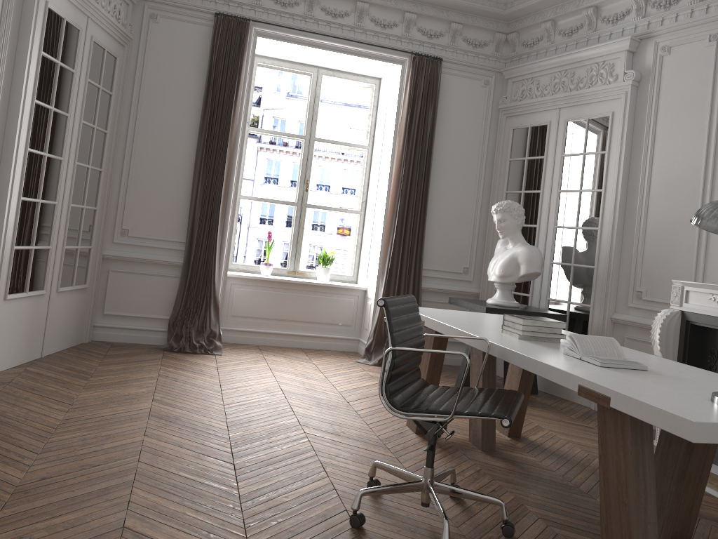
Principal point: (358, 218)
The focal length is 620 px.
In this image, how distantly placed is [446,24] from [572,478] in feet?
15.1

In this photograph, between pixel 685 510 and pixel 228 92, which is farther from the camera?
pixel 228 92

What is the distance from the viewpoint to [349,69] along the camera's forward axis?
6754 mm

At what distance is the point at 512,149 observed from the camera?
250 inches

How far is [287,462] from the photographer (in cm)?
311

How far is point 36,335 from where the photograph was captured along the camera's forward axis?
4.58m

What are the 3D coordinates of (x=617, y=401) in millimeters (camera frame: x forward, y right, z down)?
(2038, 849, 598)

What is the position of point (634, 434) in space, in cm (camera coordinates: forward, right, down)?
(208, 92, 72)

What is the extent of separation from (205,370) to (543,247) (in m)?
3.22

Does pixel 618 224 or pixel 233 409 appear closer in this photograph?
pixel 233 409

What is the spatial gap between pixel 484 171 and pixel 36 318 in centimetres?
439

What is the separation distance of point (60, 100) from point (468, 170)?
12.8 ft

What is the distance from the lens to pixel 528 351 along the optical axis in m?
2.74

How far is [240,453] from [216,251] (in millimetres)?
2858

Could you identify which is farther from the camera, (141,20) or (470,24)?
(470,24)

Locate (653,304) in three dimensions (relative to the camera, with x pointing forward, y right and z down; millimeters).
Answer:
(4875, 2314, 674)

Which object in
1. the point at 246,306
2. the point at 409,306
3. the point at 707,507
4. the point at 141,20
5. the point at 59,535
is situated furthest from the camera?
the point at 246,306

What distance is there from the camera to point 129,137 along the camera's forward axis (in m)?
5.66

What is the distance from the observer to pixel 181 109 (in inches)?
228

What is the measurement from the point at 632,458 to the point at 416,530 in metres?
0.95

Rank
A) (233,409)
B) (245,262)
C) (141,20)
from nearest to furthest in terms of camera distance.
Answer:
1. (233,409)
2. (141,20)
3. (245,262)

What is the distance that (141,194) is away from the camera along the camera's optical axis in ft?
18.7

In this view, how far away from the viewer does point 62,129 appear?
15.1ft
